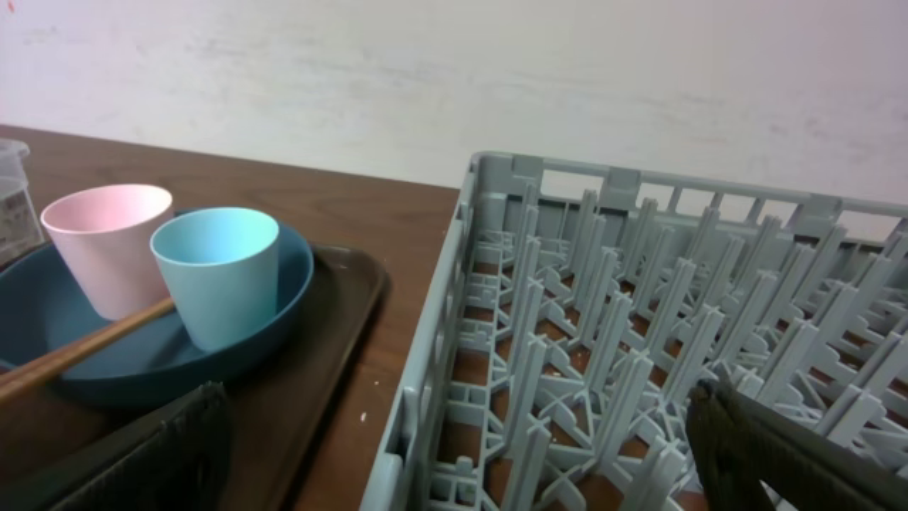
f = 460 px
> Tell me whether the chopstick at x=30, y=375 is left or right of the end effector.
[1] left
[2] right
1
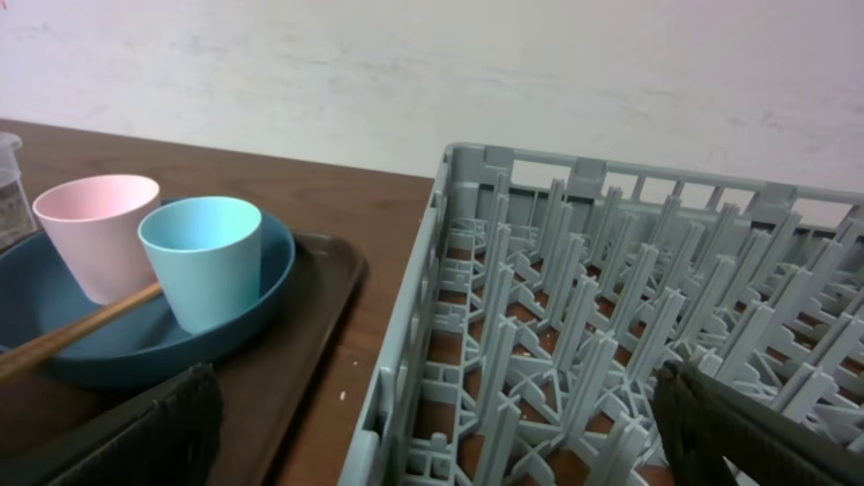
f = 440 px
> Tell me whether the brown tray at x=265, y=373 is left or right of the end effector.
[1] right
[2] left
2
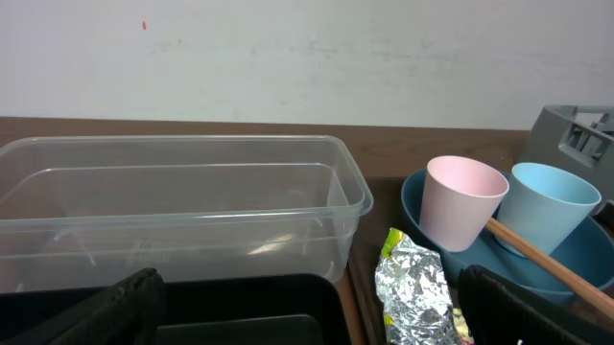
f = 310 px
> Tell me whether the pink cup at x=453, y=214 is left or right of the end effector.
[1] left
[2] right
2
